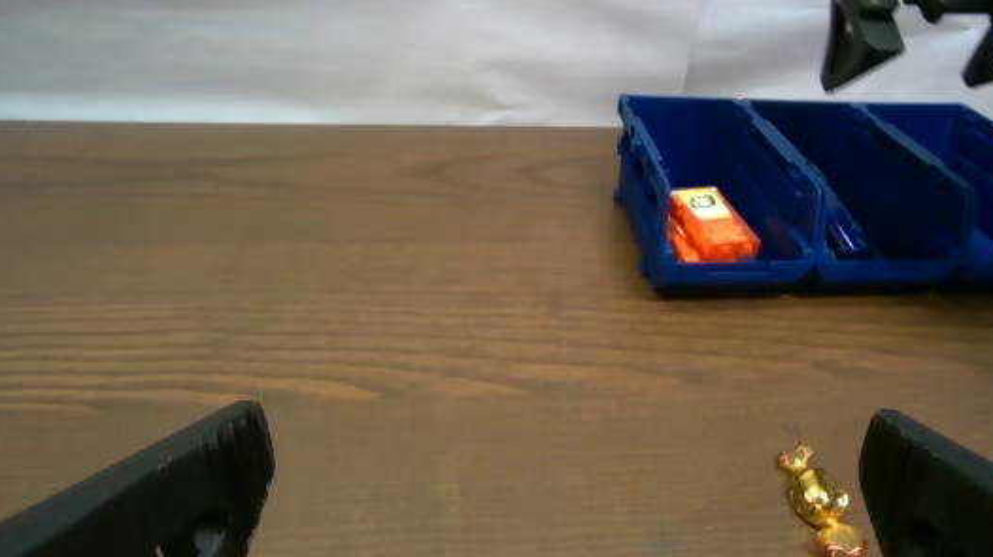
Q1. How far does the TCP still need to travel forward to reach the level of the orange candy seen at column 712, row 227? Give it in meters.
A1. ~0.283 m

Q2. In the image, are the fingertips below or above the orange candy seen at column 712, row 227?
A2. below

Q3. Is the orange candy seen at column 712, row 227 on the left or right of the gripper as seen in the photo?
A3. right

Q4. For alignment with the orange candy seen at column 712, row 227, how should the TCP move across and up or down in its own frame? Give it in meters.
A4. right by 0.083 m and down by 0.106 m

